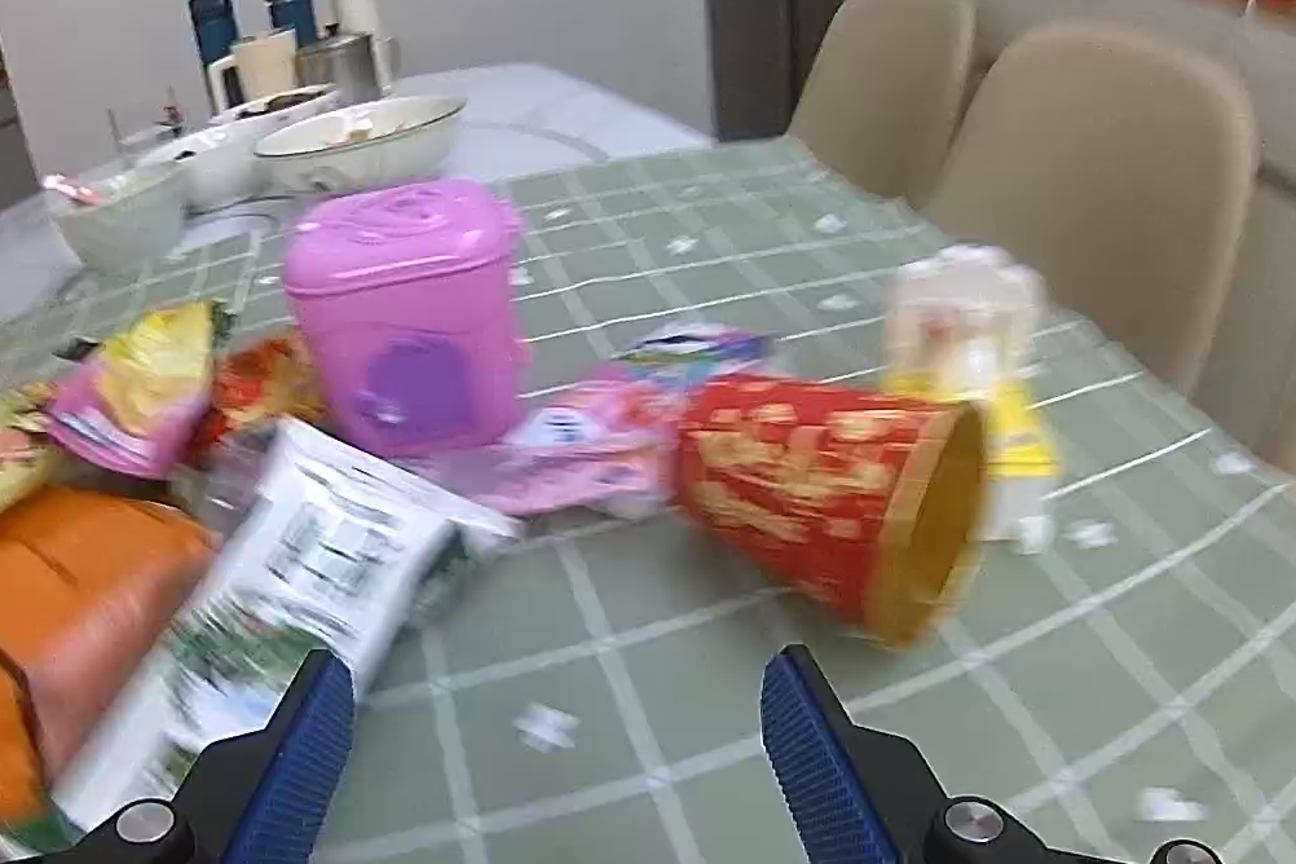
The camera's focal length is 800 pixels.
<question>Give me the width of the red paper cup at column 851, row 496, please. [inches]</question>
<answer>~2.2in</answer>
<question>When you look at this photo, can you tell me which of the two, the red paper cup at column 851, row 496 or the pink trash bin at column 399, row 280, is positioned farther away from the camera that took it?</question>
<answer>the pink trash bin</answer>
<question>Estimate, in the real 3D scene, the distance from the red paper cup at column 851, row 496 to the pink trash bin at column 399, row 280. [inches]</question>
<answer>~6.2in</answer>
